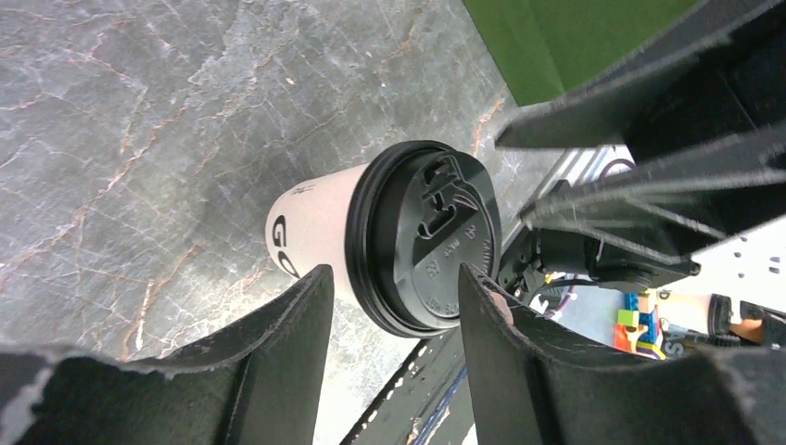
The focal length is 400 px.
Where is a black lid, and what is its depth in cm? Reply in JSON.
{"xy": [424, 212], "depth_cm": 16.1}
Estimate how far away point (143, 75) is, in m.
0.20
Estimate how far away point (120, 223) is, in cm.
19.0
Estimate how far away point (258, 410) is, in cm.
6.9
